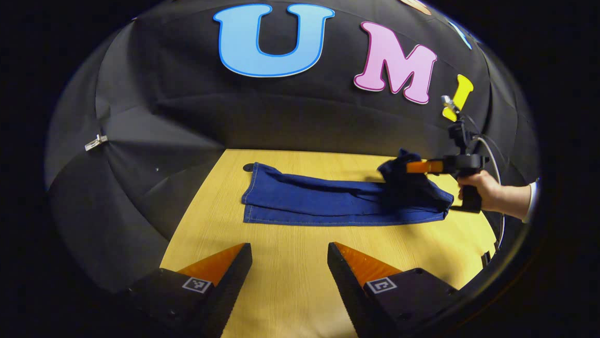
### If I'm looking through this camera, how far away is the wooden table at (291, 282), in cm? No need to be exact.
About 24cm.

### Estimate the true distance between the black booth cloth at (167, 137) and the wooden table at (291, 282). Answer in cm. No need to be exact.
About 64cm.

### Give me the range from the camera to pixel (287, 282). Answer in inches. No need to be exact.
About 9in.

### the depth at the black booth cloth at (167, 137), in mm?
About 459mm.

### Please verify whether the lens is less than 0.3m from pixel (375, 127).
Nope.

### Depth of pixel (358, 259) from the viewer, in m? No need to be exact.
About 0.11m.

